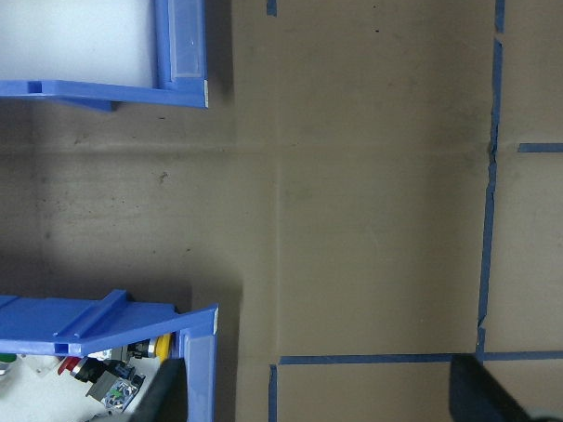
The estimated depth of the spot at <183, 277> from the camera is 47.1 cm.
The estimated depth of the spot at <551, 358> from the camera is 49.3 cm.
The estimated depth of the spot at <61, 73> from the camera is 42.9 cm.
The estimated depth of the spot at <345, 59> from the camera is 44.2 cm.
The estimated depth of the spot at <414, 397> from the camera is 49.7 cm.
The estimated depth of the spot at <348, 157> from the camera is 45.6 cm.
